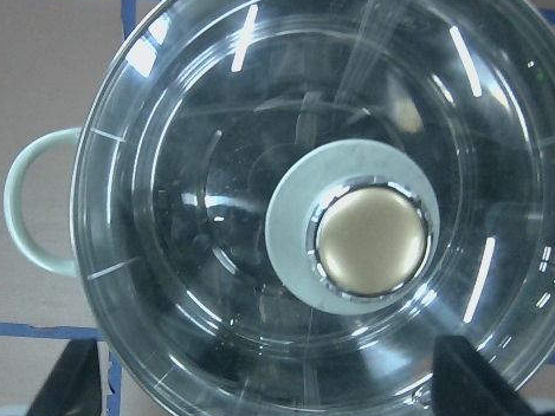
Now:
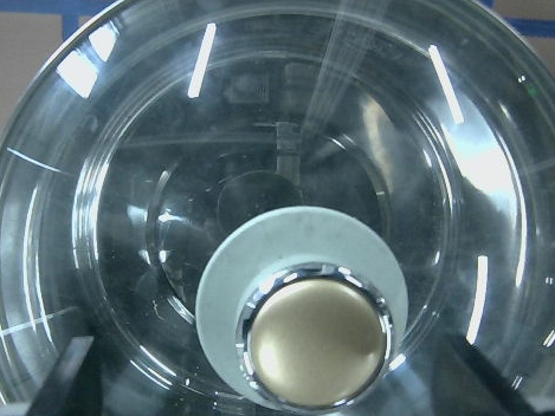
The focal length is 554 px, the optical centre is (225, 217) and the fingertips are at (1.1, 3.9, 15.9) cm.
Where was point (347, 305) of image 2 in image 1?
[395, 209]
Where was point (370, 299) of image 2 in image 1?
[414, 205]
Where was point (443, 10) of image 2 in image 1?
out of view
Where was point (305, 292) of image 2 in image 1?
[362, 199]
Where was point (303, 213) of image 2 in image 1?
[356, 144]
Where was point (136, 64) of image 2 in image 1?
[192, 41]
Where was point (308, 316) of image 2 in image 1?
[365, 219]
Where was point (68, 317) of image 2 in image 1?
[138, 261]
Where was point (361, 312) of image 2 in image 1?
[406, 215]
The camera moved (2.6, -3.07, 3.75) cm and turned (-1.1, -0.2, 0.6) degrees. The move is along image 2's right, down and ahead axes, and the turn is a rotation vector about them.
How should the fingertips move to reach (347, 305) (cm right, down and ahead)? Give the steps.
Same point in image 1: (395, 209)
Lens distortion: small
Corrected for the turn = (395, 209) rotated by (1.1, 0.2, -0.6) degrees = (397, 197)
Disparity in y = 197 - 305 = -108 px
Pixels from centre = 197 - 217 = -20 px
Depth = (focal length * move down - pixels from centre * move ahead) / disparity = (554 * (-3.07) - (-20) * 3.75) / (-108) = (-1700.78 - (-75)) / (-108) = -1625.78 / (-108) = 15.1 cm
Right of the camera = (x - centre x) * depth / focal length = (347 - 225) * 15.1 / 554 = 3.3 cm
Down from the camera = (y - centre y) * depth / focal length = (305 - 217) * 15.1 / 554 = 2.4 cm
From the fingertips = (right, down, depth) - fingertips = (3.3, 2.4, 15.1) - (1.1, 3.9, 15.9) = (2.2, -1.5, -0.8) cm
Between the fingers? maybe
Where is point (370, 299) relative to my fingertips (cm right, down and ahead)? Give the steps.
Same point in image 1: (414, 205)
Lens distortion: small
Corrected for the turn = (414, 205) rotated by (1.1, 0.2, -0.6) degrees = (416, 192)
Disparity in y = 192 - 299 = -107 px
Pixels from centre = 192 - 217 = -25 px
Depth = (focal length * move down - pixels from centre * move ahead) / disparity = (554 * (-3.07) - (-25) * 3.75) / (-107) = (-1700.78 - (-93.75)) / (-107) = -1607.03 / (-107) = 15.0 cm
Right of the camera = (x - centre x) * depth / focal length = (370 - 225) * 15.0 / 554 = 3.9 cm
Down from the camera = (y - centre y) * depth / focal length = (299 - 217) * 15.0 / 554 = 2.2 cm
From the fingertips = (right, down, depth) - fingertips = (3.9, 2.2, 15.0) - (1.1, 3.9, 15.9) = (2.8, -1.7, -0.9) cm
Between the fingers? maybe
